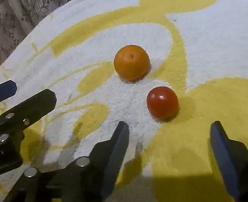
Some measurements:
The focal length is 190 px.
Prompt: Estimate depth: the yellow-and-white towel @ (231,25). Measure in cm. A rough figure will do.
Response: About 20 cm

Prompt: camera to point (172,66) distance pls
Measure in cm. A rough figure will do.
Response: About 20 cm

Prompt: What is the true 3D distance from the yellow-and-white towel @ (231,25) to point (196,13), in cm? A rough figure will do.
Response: About 6 cm

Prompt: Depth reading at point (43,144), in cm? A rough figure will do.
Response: About 21 cm

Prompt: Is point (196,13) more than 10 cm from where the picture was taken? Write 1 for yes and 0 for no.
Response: 1

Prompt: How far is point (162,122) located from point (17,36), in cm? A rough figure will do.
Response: About 85 cm

